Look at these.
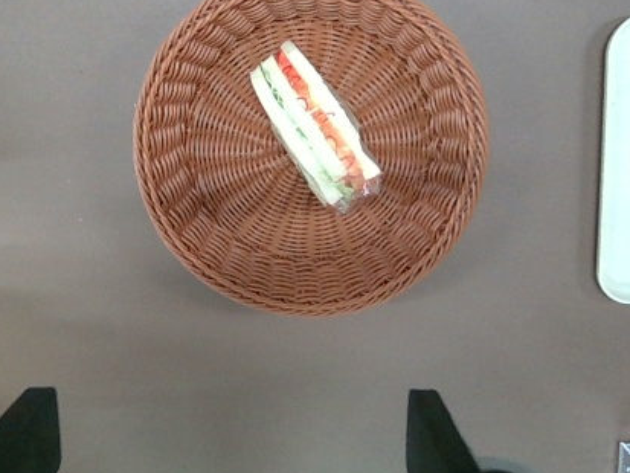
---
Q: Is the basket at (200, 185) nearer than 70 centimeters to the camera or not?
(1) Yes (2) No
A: (1)
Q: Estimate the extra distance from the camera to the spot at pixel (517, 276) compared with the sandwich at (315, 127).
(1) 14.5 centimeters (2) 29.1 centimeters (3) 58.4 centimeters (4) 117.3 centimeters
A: (1)
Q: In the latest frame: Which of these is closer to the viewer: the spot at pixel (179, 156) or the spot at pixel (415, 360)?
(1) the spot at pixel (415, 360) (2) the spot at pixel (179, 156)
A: (2)
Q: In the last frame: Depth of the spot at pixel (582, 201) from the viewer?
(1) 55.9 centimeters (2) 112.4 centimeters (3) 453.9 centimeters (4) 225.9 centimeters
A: (1)
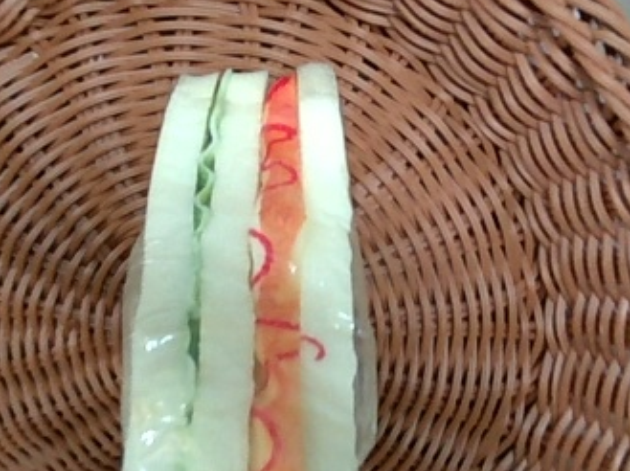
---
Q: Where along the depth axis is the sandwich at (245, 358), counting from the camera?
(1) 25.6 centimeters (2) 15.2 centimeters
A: (2)
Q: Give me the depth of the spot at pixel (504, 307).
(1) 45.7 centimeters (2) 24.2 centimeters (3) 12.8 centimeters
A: (2)
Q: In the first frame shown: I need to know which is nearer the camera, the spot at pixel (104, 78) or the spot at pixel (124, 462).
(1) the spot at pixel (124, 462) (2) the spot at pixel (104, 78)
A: (2)
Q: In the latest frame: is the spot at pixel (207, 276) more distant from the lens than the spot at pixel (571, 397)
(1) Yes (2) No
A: (2)
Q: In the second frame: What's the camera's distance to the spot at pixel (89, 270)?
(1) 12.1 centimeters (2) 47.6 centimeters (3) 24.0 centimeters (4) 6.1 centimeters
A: (3)
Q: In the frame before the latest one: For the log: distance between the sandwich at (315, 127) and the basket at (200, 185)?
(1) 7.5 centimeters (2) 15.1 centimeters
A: (2)
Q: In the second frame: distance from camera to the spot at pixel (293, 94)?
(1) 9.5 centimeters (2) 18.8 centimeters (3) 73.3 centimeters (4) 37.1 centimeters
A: (2)
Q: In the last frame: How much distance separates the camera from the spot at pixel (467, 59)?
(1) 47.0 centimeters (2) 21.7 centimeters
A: (2)
